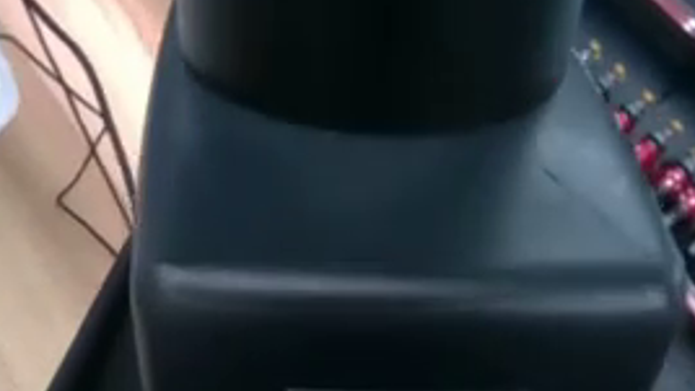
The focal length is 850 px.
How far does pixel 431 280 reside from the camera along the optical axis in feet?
0.18

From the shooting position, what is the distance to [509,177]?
0.211ft

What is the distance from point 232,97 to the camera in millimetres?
67

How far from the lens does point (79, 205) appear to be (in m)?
0.50

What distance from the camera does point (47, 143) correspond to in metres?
0.53

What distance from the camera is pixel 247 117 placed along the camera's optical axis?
0.218 feet

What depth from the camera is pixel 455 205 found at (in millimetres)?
61

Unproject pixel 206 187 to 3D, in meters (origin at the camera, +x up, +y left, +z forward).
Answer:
(0.000, 0.010, 0.060)

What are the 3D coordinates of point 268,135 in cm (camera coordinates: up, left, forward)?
(0.4, 0.6, 6.5)

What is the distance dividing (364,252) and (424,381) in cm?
1.0

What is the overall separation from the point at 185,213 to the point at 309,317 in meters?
0.01

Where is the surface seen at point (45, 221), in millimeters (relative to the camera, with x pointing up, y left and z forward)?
(-14, 166, 447)

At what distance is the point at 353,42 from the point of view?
62 mm

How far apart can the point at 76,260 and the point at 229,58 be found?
1.322 ft

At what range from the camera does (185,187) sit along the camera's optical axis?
60 mm
